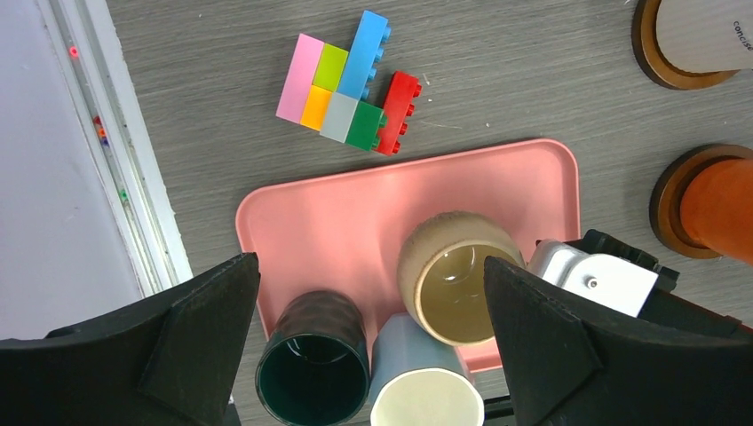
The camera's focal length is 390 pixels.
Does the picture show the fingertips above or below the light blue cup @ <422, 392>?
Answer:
above
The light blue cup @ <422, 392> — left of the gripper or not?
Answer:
no
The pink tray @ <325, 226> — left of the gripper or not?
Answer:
yes
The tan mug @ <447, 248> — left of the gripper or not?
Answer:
no
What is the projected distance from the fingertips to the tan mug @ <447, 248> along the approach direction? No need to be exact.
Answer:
7 cm
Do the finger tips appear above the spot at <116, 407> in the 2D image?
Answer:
yes
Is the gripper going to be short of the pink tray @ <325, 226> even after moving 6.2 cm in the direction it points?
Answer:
yes
